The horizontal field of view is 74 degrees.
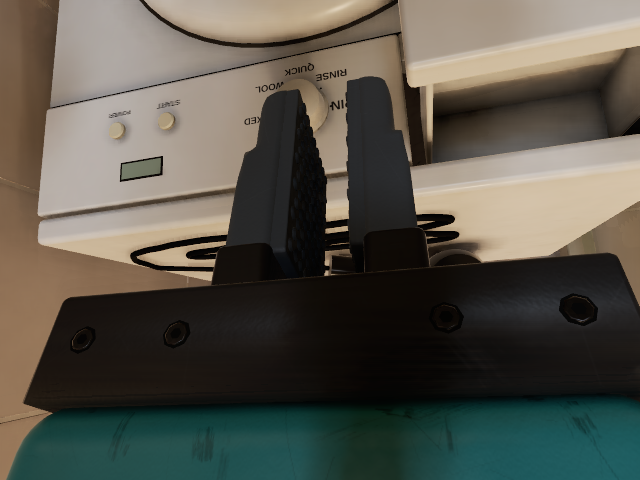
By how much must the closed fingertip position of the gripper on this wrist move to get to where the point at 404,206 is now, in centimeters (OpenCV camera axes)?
(1.2, 2.5, -4.4)

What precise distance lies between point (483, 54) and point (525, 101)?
0.23m

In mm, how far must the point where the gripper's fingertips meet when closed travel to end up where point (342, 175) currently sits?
251

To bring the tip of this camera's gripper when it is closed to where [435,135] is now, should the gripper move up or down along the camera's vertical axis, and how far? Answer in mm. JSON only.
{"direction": "up", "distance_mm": 76}

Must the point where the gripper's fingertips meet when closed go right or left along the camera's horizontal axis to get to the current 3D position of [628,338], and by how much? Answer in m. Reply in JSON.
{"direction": "right", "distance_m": 0.036}

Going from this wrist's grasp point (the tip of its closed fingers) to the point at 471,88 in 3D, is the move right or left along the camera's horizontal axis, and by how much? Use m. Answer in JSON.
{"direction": "right", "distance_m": 0.134}

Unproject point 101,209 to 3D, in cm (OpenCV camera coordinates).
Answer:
(-22.2, -3.1, 43.1)

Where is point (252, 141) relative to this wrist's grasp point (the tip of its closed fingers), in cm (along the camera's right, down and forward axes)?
(-6.7, -6.1, 26.7)

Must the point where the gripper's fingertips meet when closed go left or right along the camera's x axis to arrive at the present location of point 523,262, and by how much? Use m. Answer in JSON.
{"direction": "right", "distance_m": 0.026}

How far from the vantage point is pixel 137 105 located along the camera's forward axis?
1.433 ft

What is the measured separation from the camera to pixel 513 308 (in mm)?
61

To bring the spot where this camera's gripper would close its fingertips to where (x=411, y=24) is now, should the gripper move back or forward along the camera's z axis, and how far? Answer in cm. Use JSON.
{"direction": "forward", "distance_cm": 10.7}

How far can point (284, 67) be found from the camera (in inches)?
15.83

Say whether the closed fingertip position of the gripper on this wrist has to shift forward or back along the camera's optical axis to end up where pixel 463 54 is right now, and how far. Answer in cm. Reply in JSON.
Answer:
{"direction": "forward", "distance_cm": 9.6}

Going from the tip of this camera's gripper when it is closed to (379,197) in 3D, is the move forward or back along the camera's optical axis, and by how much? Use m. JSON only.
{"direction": "back", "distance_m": 0.042}

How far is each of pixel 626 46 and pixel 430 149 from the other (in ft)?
0.56

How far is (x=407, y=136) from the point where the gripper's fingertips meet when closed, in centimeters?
24.9

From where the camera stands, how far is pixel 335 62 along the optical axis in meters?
0.39

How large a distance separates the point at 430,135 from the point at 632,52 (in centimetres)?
16.9

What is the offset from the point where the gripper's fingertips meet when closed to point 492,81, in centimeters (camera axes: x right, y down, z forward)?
(15.0, -11.1, 25.2)
